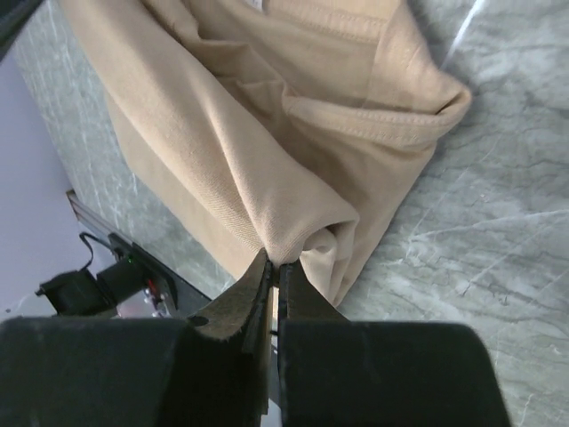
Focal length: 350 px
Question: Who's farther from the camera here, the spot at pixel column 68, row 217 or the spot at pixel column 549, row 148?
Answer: the spot at pixel column 68, row 217

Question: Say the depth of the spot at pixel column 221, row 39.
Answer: 21.8 centimeters

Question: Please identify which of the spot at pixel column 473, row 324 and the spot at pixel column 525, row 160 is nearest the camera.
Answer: the spot at pixel column 525, row 160

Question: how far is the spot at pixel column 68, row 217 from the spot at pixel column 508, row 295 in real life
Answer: 83.4 centimeters

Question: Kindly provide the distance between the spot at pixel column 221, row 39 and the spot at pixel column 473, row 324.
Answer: 22.9 centimeters

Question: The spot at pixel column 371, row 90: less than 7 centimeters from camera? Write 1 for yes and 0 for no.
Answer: 0

